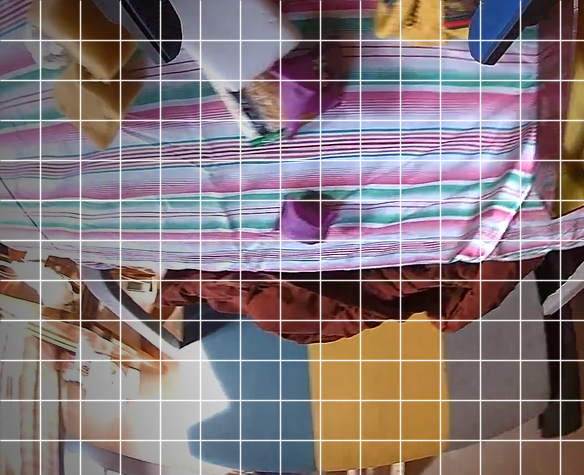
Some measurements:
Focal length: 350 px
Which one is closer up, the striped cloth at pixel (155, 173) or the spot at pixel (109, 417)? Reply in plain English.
The striped cloth at pixel (155, 173).
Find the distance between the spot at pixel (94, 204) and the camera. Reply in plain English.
37.0 cm, roughly.
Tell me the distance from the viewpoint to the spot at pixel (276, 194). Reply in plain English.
Approximately 35.0 cm.
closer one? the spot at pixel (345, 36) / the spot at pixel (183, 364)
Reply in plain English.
The spot at pixel (345, 36), it seems.
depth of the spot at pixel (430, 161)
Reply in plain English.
Roughly 30.2 cm from the viewpoint.
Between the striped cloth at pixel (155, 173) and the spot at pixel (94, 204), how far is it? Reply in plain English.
Looks like 11.3 cm.
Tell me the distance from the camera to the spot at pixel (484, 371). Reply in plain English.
Close to 85.5 cm.
